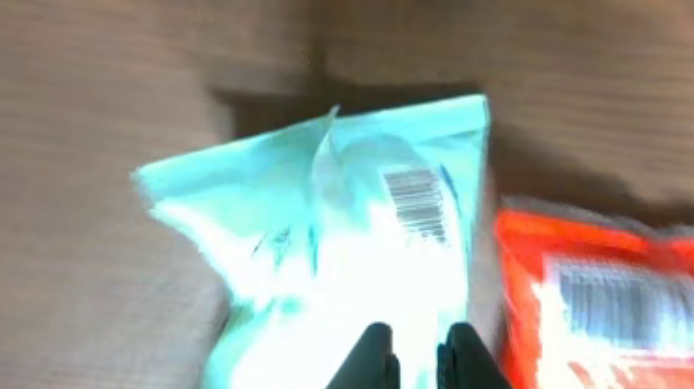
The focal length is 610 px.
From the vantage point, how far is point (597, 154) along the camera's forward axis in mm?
163

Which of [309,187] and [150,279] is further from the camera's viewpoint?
[150,279]

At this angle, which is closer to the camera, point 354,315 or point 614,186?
point 354,315

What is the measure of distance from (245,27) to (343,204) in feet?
0.19

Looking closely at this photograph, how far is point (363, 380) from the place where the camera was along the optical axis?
7.6cm

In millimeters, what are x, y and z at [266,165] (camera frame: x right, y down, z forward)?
(-19, -7, 146)

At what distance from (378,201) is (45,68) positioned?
0.09 metres

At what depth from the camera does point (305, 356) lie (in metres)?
0.14

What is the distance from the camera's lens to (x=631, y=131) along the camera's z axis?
16.2 centimetres

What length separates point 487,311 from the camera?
0.17 m

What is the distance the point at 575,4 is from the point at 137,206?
12.9cm

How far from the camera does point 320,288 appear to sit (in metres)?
0.14

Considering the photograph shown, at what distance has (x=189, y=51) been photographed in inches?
6.27

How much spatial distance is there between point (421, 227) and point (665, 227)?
82 mm

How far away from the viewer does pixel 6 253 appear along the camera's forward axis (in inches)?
6.66

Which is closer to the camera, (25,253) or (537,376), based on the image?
(537,376)

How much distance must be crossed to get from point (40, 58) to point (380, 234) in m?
0.10

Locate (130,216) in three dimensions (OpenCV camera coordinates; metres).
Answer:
(-0.056, 0.005, 0.167)

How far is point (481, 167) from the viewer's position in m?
0.16

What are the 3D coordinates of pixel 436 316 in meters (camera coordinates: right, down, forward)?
(0.021, 0.028, 0.141)

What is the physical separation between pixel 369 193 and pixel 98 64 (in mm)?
80
